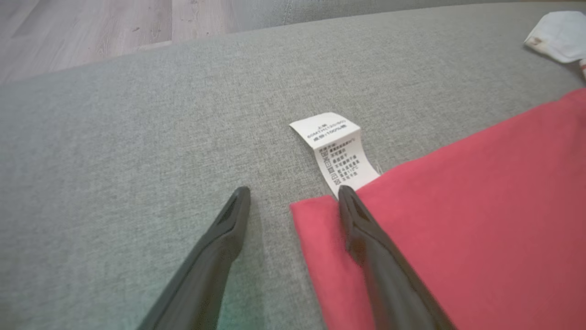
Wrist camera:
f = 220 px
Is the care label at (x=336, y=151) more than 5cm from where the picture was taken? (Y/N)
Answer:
Y
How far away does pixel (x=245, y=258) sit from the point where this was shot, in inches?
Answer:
3.8
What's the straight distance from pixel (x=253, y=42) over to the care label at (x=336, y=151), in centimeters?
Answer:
13.9
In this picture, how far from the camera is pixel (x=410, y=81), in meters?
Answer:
0.154
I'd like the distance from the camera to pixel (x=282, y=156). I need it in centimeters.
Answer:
12.3
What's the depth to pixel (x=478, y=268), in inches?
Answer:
3.4
